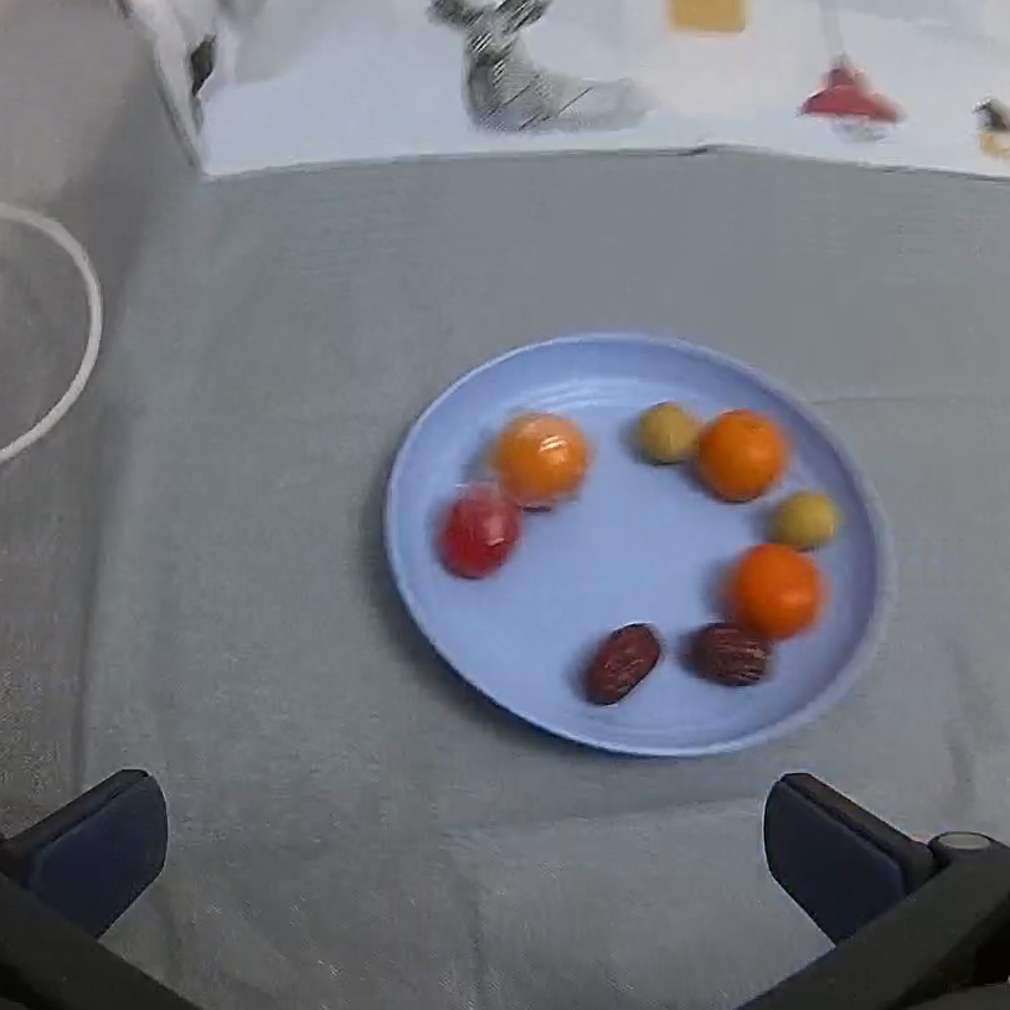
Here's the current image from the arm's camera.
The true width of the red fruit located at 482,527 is 2.9cm.
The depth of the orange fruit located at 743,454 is 37.3cm.
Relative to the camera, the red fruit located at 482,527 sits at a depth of 35.0cm.
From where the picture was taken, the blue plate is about 37.1cm away.
